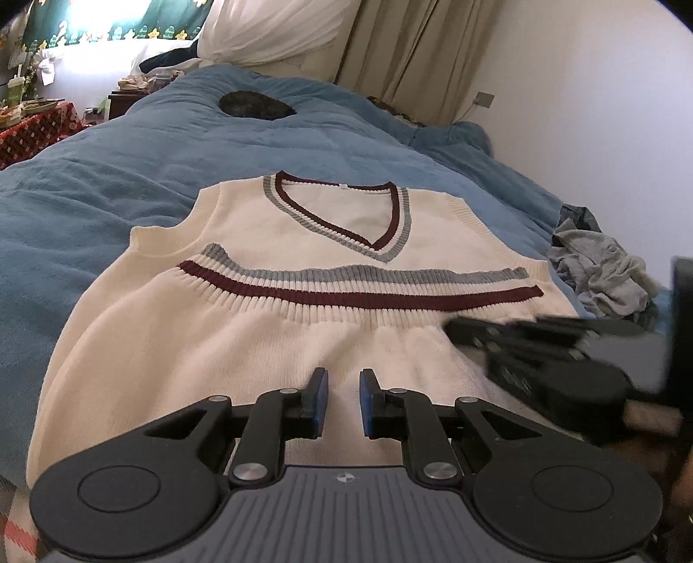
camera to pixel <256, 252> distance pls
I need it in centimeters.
Close to 25.3 cm.
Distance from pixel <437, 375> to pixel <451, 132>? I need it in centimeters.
I'd say 161.8 cm.
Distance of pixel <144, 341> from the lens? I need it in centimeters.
Approximately 13.2 cm.
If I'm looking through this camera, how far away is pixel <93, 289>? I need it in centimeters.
About 13.9 cm.
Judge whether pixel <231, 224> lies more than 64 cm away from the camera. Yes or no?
no
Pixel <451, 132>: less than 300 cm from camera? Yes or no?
yes
